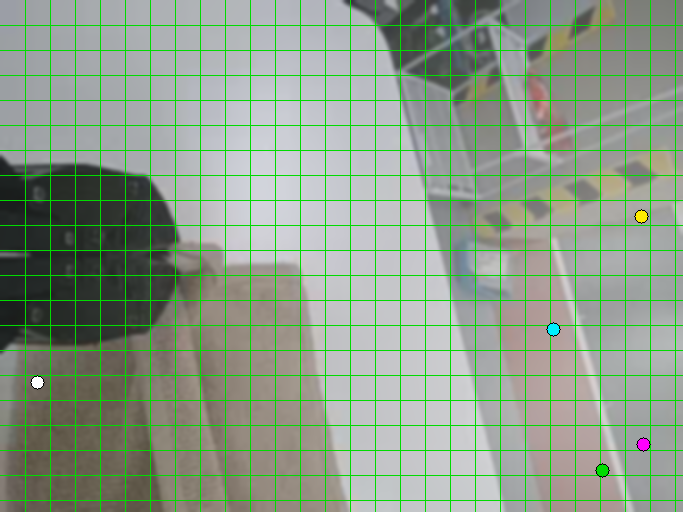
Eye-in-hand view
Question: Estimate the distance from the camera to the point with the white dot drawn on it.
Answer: 0.7 ft

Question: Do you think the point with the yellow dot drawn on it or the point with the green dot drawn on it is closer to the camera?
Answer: the point with the green dot drawn on it

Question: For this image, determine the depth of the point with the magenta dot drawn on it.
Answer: 9.4 ft

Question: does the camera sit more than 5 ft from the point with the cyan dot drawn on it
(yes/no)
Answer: yes

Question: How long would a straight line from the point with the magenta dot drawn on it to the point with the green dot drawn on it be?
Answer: 2.3 ft

